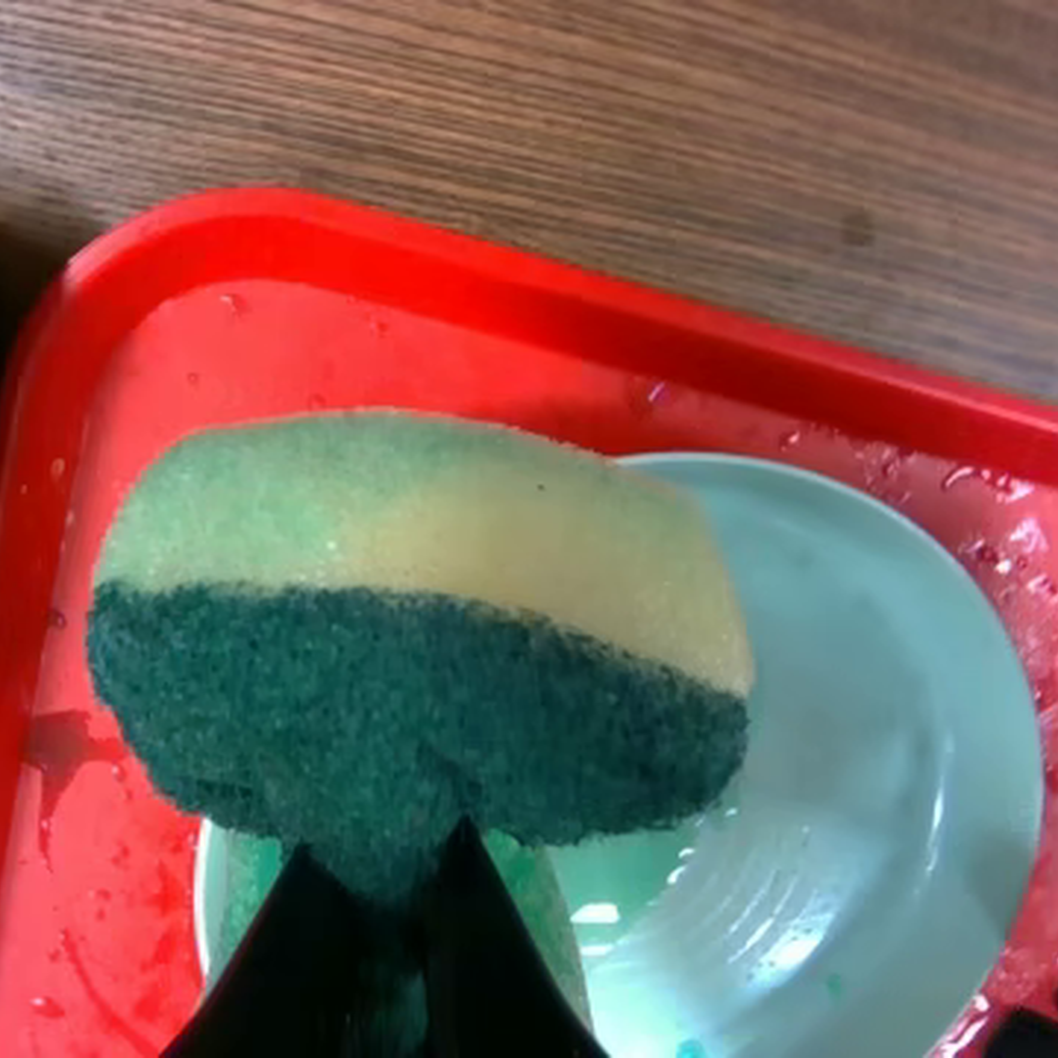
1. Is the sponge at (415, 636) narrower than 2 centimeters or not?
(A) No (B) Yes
A
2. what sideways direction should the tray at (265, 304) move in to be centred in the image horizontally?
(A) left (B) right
B
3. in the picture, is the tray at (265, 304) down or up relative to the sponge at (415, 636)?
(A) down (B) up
B
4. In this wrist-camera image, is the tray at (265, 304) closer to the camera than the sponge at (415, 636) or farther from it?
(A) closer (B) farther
B
